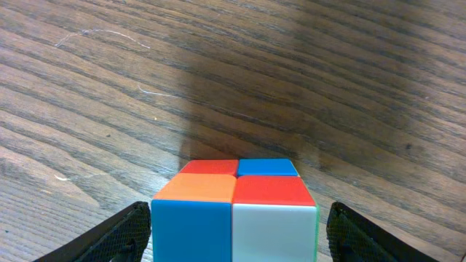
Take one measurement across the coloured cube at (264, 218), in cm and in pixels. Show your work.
Real size ≈ 2.5 cm
Edges: (232, 218), (317, 218)
Apparent size = 317 - 232 = 85 px
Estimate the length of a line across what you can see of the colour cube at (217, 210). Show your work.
Real size ≈ 5.0 cm
Edges: (151, 210), (318, 210)
Apparent size = 318 - 151 = 167 px
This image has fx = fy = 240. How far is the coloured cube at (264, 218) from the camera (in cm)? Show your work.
Distance = focal length × real size / apparent size = 240 × 2.5 / 85 = 7.1 cm
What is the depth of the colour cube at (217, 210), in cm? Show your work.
Distance = focal length × real size / apparent size = 240 × 5.0 / 167 = 7.2 cm
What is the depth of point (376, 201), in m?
0.115
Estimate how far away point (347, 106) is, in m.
0.110
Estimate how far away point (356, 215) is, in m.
0.079
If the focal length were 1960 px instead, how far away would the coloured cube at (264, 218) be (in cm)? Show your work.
Distance = focal length × real size / apparent size = 1960 × 2.5 / 85 = 57.6 cm
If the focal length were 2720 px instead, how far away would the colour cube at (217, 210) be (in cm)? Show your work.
Distance = focal length × real size / apparent size = 2720 × 5.0 / 167 = 81.4 cm
